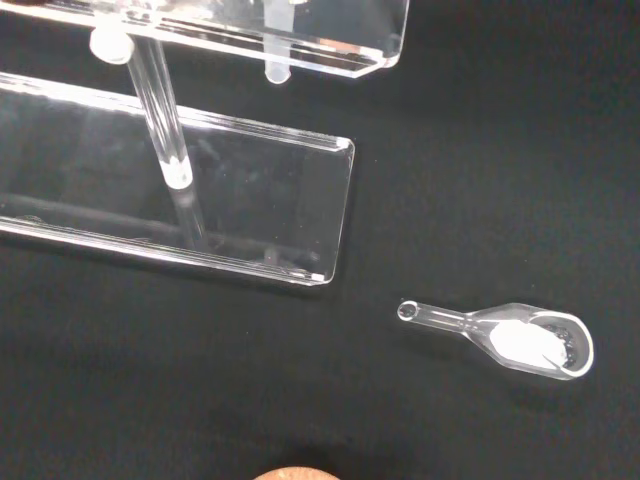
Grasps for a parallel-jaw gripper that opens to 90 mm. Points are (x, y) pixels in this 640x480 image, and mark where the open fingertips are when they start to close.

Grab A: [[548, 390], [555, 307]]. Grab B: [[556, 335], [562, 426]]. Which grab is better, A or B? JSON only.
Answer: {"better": "A", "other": "finger_hits_object"}

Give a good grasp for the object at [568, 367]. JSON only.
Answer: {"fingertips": [[543, 398], [548, 298]]}

